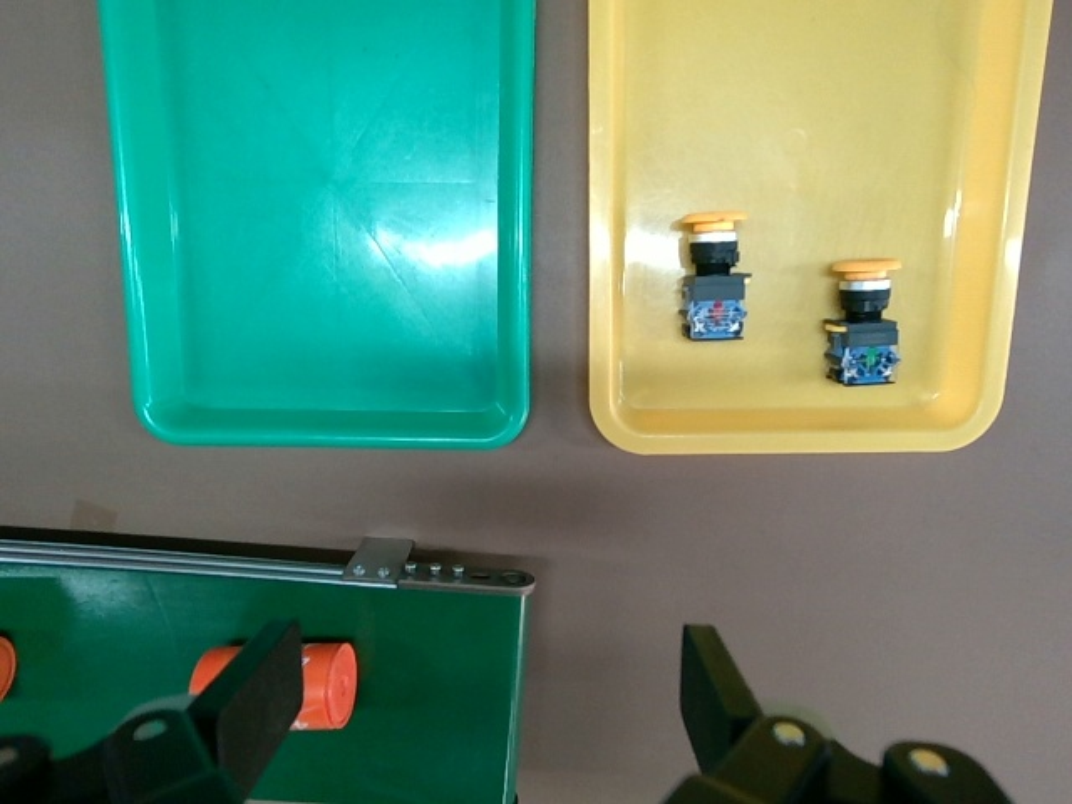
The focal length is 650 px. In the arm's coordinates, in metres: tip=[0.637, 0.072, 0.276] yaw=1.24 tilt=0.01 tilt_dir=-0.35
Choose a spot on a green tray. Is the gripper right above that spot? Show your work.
Green tray: at (325, 154)
Where the gripper would land: (520, 440)
Gap right in the image ≈ -0.122 m
Gap up in the image ≈ 0.185 m
Image right, in the arm's axes = (cos(yaw), sin(yaw)) = (cos(1.24), sin(1.24)) = (0.325, 0.946)
Image up, in the arm's axes = (-sin(yaw), cos(yaw)) = (-0.946, 0.325)
Move = gap right × image right + gap up × image up = -0.122 × (0.325, 0.946) + 0.185 × (-0.946, 0.325) = (-0.215, -0.055) m
Target = tip + move = (0.637, 0.072) + (-0.215, -0.055) = (0.422, 0.017) m
Length of the move = √((-0.215)² + (-0.055)²) = 0.222 m
Lined up (within 0.02 m)? 0.222 ≥ 0.02, so no
